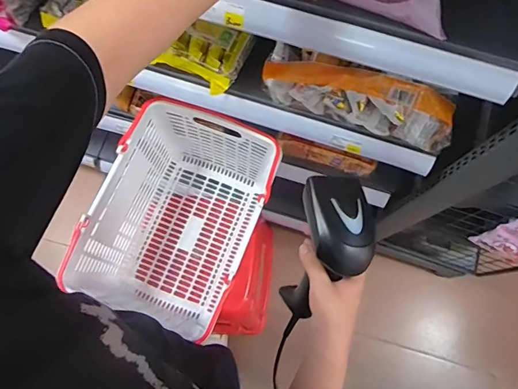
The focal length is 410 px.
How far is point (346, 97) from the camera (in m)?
0.649
